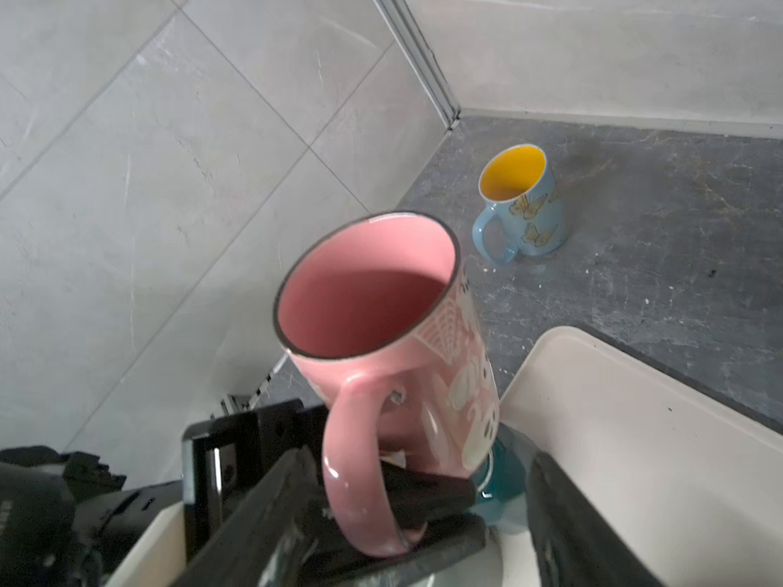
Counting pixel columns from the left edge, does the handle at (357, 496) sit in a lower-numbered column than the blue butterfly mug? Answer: Yes.
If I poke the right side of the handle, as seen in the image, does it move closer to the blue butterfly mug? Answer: No.
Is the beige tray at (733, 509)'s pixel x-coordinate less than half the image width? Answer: No.
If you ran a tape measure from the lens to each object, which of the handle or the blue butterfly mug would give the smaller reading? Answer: The handle.
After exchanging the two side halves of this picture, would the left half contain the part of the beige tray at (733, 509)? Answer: Yes.
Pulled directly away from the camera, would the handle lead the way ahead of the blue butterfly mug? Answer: No.
